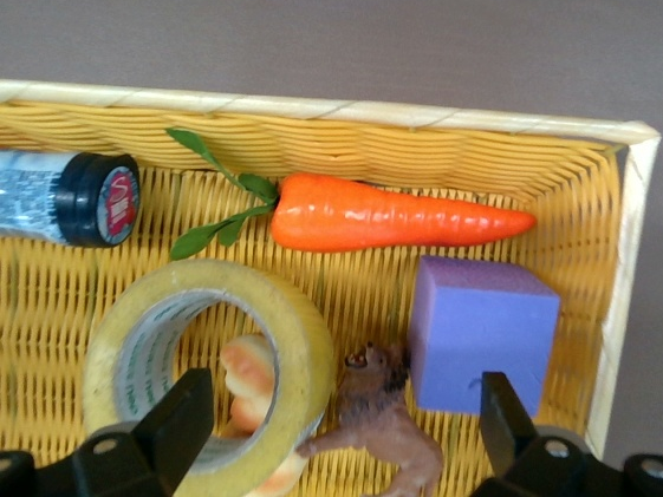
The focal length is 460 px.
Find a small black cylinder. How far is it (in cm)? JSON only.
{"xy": [84, 200], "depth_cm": 21.4}
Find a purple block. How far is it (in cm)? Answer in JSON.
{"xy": [486, 325], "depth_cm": 21.4}
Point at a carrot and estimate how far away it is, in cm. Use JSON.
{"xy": [390, 215], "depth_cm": 23.7}
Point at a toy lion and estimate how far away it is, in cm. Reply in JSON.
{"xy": [385, 414], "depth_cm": 25.1}
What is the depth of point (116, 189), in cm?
22.9
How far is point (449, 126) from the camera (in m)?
0.202
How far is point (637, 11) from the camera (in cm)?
25.9
